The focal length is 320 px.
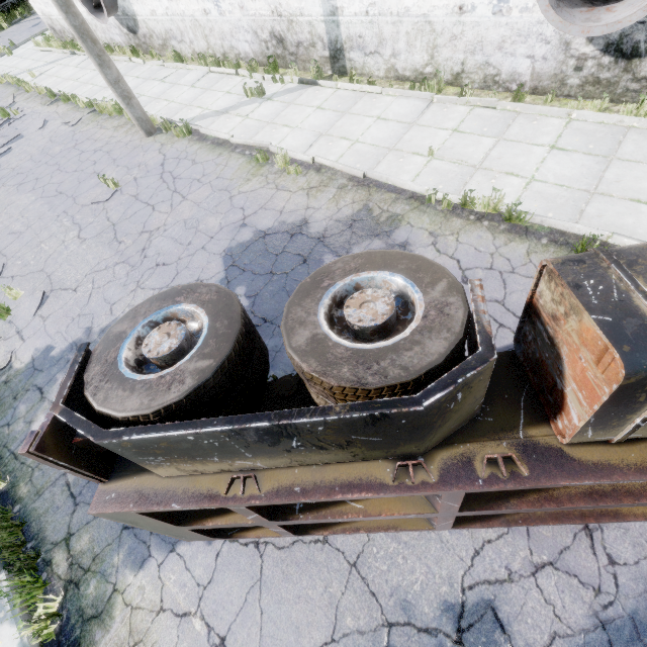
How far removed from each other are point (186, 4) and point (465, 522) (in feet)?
54.4

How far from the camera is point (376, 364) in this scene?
1906mm

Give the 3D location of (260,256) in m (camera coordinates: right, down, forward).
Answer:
(-1.29, -1.37, 6.58)

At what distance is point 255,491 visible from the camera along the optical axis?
7.29ft

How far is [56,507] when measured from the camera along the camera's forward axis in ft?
15.8

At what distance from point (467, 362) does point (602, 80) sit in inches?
331

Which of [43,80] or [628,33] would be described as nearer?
[628,33]

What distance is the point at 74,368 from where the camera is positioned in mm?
2408

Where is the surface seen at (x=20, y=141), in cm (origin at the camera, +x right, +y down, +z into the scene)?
(-1198, -722, 1280)

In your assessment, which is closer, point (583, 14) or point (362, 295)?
point (362, 295)

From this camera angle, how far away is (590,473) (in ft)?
6.15

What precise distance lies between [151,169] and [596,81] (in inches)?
429

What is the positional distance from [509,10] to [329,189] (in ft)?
16.2

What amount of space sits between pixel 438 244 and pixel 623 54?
5.05 m

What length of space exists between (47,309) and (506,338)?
30.0 ft

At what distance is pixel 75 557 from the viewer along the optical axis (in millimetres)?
4398

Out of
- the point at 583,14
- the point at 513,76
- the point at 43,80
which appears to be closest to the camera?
the point at 583,14

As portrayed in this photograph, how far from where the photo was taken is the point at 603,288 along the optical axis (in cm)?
162

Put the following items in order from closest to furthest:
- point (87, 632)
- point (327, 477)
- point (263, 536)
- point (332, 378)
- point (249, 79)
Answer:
point (332, 378)
point (327, 477)
point (263, 536)
point (87, 632)
point (249, 79)

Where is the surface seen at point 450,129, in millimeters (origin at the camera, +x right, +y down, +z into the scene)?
(2871, -4381, 7320)

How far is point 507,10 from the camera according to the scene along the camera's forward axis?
256 inches

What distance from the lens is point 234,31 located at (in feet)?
36.0
